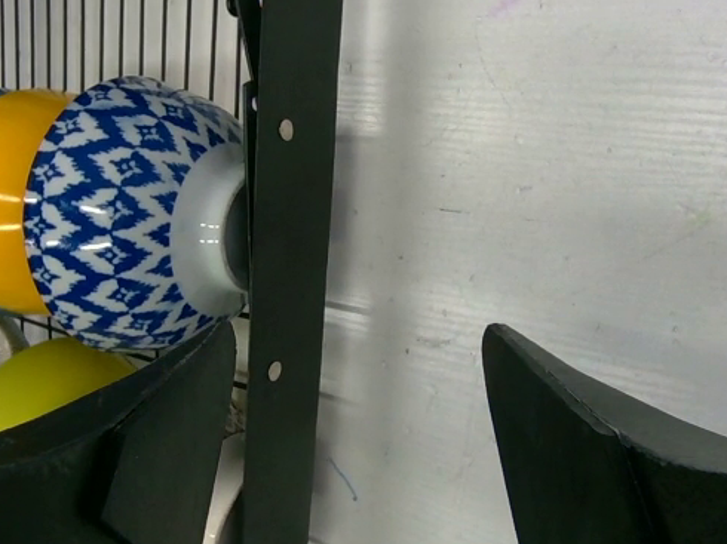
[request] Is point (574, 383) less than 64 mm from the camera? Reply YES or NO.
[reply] NO
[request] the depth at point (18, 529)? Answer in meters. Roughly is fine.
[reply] The camera is 0.06 m from point (18, 529).
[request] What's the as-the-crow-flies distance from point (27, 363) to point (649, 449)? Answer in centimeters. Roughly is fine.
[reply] 27 cm or so.
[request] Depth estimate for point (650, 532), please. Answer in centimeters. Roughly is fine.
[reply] About 6 cm.
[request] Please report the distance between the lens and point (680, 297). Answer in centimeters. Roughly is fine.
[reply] I'd estimate 20 cm.
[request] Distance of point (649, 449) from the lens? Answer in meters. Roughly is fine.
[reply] I'd estimate 0.07 m.
